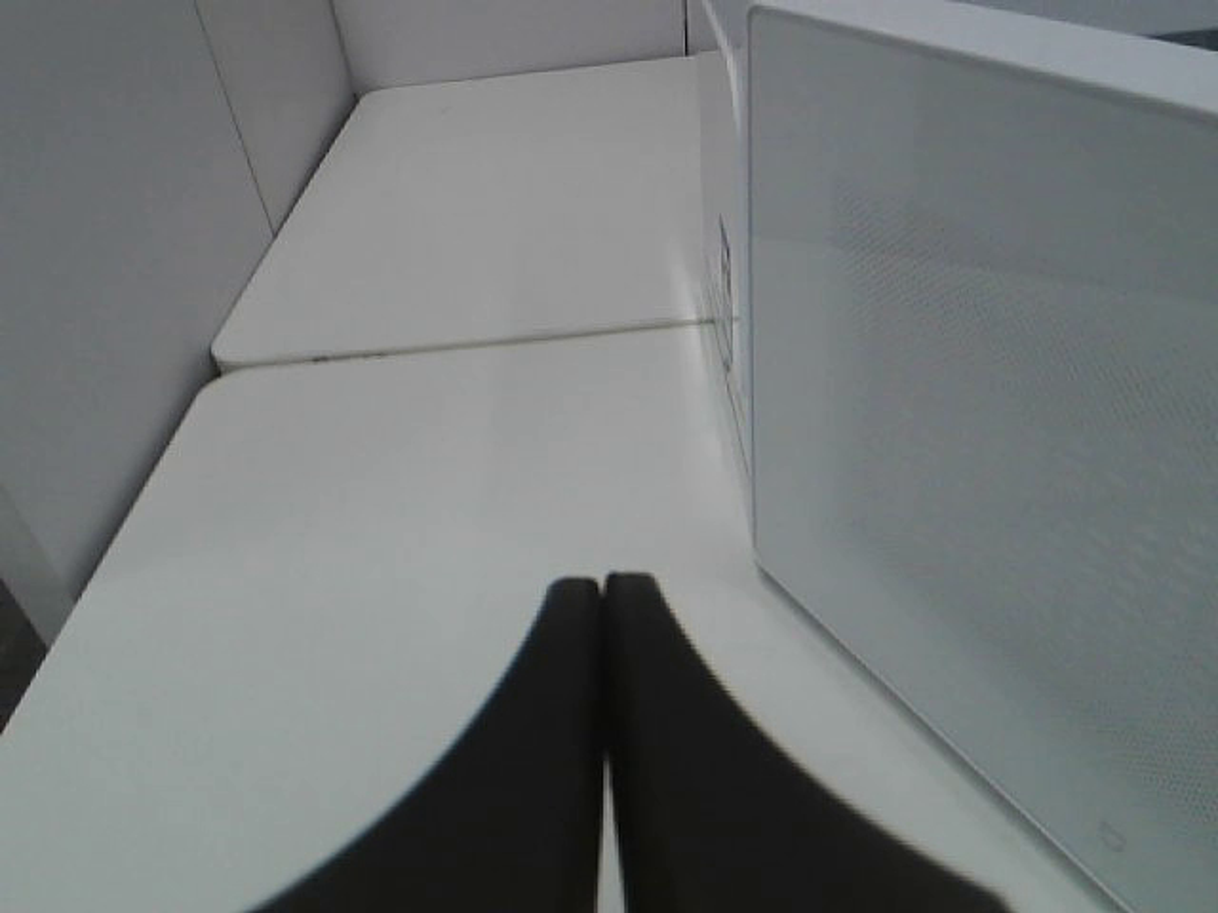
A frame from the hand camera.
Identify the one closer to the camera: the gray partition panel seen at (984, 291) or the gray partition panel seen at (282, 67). gray partition panel seen at (984, 291)
